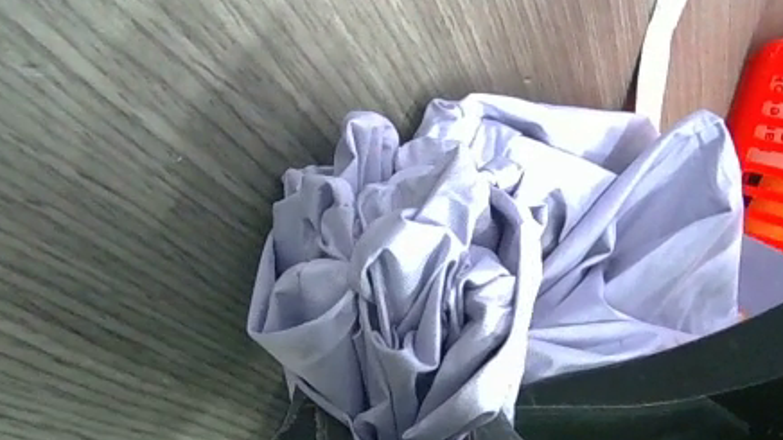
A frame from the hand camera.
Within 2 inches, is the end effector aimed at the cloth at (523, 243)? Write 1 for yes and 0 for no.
1
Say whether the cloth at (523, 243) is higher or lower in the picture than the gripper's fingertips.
higher
